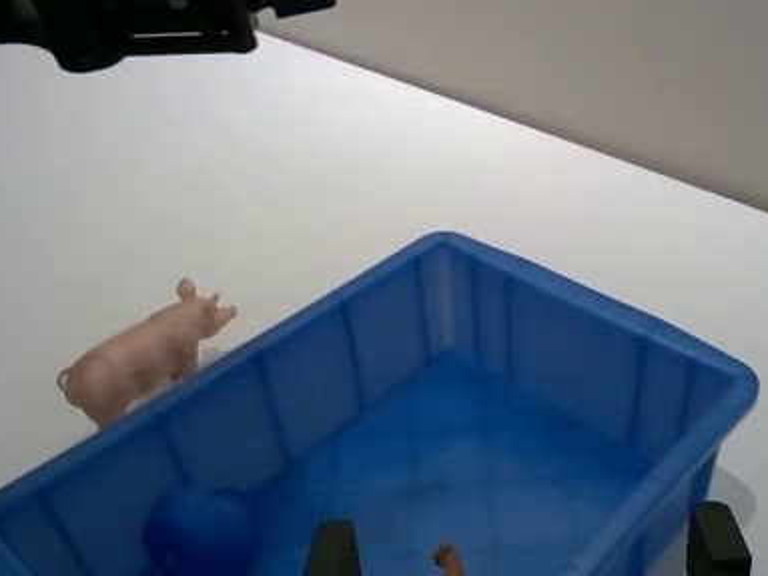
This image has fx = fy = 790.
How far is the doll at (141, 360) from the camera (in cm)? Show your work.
Physical span ≈ 8.3 cm
Endpoints: (77, 408), (221, 302)
Span in the image = √((221 - 77)² + (408 - 302)²) = 179 px
Distance = focal length · physical span / span in the image = 790 · 8.3 / 179 = 36.6 cm
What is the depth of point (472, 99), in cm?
68.5
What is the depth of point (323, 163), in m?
0.608
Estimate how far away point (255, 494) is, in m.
0.349
